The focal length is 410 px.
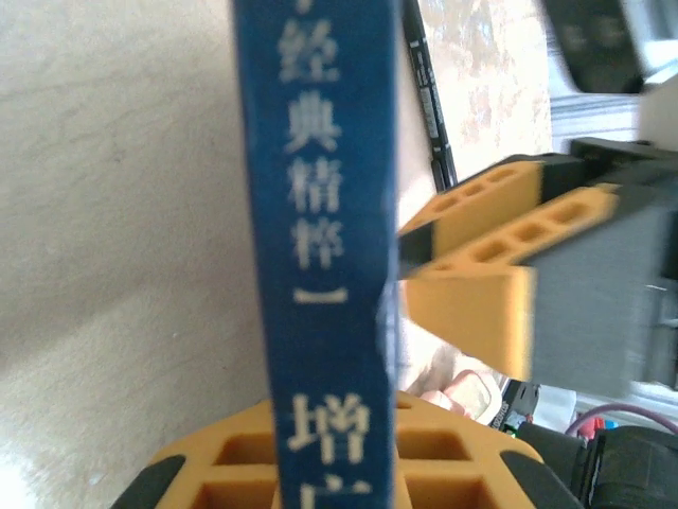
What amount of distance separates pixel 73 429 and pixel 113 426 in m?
0.010

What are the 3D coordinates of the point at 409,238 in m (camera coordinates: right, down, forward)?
(0.027, -0.005, 0.151)

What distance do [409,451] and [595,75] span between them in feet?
0.453

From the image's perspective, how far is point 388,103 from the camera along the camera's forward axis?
39 millimetres

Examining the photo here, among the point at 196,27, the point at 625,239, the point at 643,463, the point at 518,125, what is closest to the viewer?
the point at 625,239

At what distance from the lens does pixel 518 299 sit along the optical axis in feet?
0.345

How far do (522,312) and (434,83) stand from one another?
0.160m

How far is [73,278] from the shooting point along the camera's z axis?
4.16 inches

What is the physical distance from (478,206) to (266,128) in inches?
4.94

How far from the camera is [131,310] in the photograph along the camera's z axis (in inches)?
4.63

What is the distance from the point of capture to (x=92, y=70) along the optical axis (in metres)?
0.105

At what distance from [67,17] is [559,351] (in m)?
0.152

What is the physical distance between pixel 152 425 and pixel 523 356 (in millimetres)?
111

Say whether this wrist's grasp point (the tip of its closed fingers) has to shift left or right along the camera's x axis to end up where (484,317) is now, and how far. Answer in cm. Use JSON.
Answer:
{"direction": "right", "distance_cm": 4.0}

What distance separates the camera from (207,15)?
5.02 inches

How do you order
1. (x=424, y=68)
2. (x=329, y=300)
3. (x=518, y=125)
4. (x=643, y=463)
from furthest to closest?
1. (x=518, y=125)
2. (x=643, y=463)
3. (x=424, y=68)
4. (x=329, y=300)

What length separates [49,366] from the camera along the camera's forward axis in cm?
10.3

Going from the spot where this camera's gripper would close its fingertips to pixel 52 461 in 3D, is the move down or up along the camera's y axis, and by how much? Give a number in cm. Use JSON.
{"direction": "down", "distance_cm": 2.0}

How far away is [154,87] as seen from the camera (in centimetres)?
11.7

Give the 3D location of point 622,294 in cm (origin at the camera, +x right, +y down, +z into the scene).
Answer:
(7.4, 1.1, 10.5)

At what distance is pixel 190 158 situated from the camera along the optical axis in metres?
0.127

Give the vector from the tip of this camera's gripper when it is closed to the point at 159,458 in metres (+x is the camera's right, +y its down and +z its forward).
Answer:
(-0.028, -0.002, -0.030)

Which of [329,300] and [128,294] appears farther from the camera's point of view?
[128,294]

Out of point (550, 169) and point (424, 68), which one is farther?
point (424, 68)

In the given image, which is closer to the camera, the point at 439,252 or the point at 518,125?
the point at 439,252

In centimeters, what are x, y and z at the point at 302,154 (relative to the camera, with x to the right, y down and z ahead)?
(-0.3, -0.9, 4.0)

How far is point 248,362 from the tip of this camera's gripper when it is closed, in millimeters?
66
